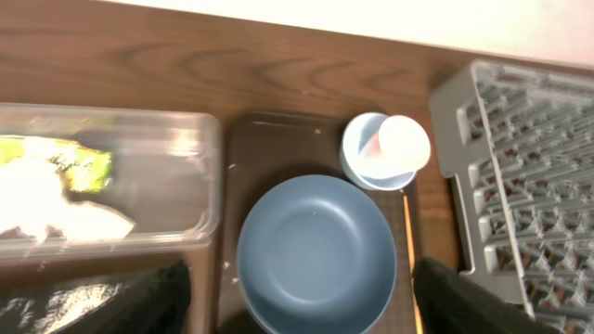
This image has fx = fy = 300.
[request] how far is the light blue bowl at [316, 249] in front of gripper along the direction its pointing
[reply] Approximately 0.254 metres
[request] Where does the light blue bowl at [316, 249] sit, left or right, with respect to the gripper?
[reply] Right
